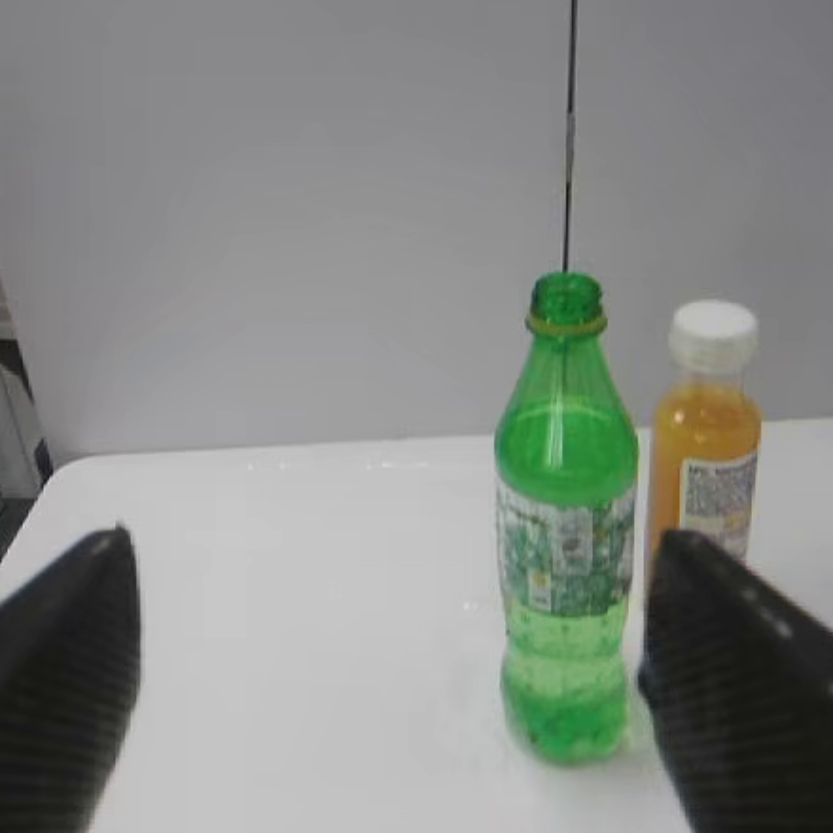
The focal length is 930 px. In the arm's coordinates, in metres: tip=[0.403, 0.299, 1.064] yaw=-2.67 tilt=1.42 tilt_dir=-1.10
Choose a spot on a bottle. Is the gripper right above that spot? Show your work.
Bottle: at (570, 531)
Going straight down, the gripper lands: below the image
Gap right in the image ≈ 0.077 m
Gap up in the image ≈ 0.210 m
Image right, in the arm's axes = (cos(yaw), sin(yaw)) = (cos(-2.67), sin(-2.67)) = (-0.891, -0.454)
Image up, in the arm's axes = (-sin(yaw), cos(yaw)) = (0.454, -0.891)
Move = gap right × image right + gap up × image up = 0.077 × (-0.891, -0.454) + 0.210 × (0.454, -0.891) = (0.027, -0.222) m
Goal = tip + move = (0.403, 0.299) + (0.027, -0.222) = (0.430, 0.077) m
Length of the move = √(0.027² + (-0.222)²) = 0.224 m
Lined up (within 0.02 m)? 0.224 ≥ 0.02, so no
